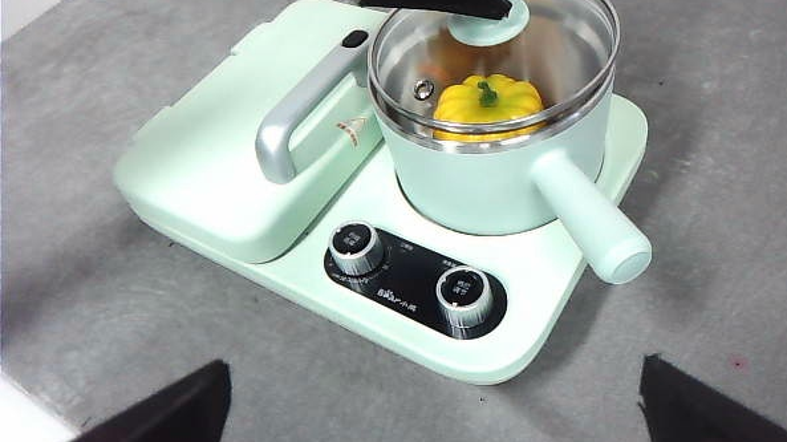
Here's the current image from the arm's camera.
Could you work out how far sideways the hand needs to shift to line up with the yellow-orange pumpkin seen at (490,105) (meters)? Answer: Just about 0.037 m to the right.
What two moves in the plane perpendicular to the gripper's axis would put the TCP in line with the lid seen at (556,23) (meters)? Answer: To line the gripper up with the lid seen at (556,23) in its own frame, it should move 0.078 m to the right and 0.059 m up.
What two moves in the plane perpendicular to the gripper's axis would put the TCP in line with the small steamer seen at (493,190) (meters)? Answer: Shift 0.035 m to the right and 0.035 m down.
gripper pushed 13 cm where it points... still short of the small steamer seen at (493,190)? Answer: yes
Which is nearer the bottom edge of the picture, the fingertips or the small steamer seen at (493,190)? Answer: The fingertips are nearer the bottom of the picture than the small steamer seen at (493,190).
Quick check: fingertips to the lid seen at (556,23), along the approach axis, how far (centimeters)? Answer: 30.5 cm forward.
